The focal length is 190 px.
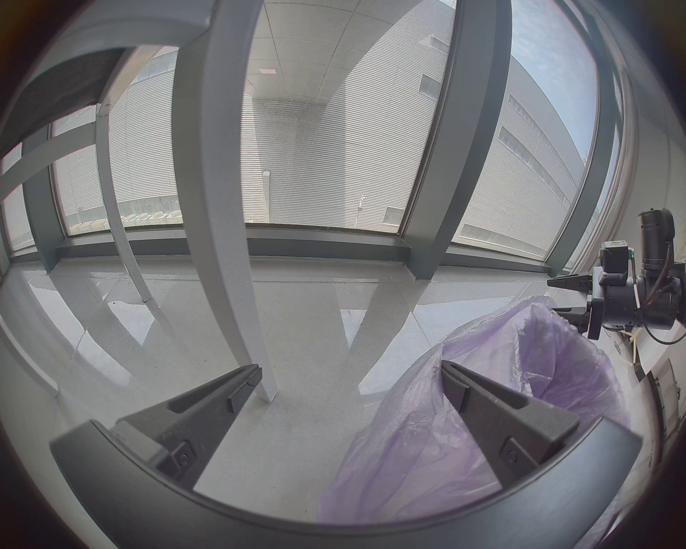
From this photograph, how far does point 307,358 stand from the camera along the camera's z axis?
0.30m

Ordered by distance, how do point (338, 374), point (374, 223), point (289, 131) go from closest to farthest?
point (338, 374)
point (289, 131)
point (374, 223)

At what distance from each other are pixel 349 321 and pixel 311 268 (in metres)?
0.19

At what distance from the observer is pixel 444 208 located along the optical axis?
425mm

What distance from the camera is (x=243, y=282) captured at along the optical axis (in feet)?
0.34

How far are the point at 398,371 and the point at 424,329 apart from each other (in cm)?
13.8

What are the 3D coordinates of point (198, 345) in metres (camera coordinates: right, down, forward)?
(-0.257, 0.124, 0.265)

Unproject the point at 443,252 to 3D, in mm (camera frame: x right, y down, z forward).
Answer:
(299, -68, 503)

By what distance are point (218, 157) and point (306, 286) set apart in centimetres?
39.3

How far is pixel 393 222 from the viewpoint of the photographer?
0.60m

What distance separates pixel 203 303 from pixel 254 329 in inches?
12.06

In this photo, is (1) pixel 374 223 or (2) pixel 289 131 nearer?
(2) pixel 289 131

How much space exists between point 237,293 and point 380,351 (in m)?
0.30

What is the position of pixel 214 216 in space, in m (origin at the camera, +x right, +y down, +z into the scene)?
(-0.057, -0.027, 0.070)

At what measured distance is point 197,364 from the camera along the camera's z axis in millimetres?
240

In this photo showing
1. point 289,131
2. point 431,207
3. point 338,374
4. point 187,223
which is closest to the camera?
point 187,223

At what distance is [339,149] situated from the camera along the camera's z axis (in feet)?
1.41

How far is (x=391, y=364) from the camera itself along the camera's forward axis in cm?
31.8

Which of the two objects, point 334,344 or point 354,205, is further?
point 354,205

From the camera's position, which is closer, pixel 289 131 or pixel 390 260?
pixel 289 131

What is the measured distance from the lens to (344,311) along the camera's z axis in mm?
402

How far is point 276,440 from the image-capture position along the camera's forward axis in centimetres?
18.8

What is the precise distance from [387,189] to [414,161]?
12.2cm
